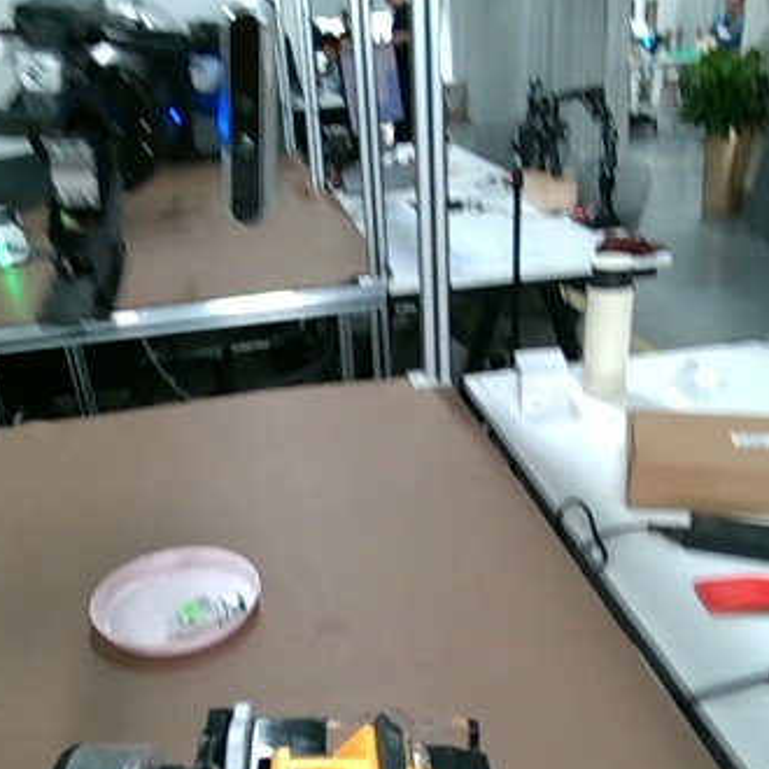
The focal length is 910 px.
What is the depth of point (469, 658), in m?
0.879
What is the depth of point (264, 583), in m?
1.030
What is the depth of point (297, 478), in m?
1.251
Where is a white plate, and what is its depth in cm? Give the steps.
Location: (178, 602)
Endpoints: (92, 618), (259, 585)
Apparent span = √((259 − 92)² + (618 − 585)²) = 170 px
Real span ≈ 18.2 cm
Distance from the camera = focal length × real span ÷ apparent span = 910 × 18.2 ÷ 170 = 97.4 cm
